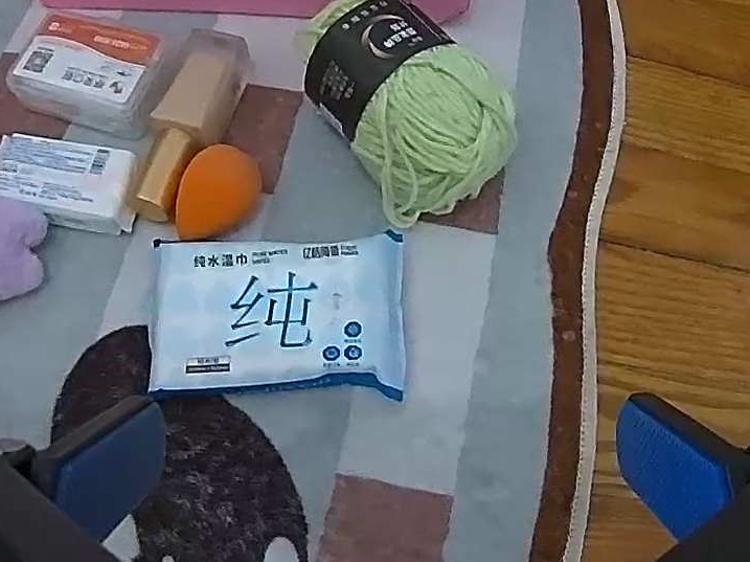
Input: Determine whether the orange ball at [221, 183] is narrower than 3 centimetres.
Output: No
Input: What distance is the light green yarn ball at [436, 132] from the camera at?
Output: Estimated at 33.9 centimetres.
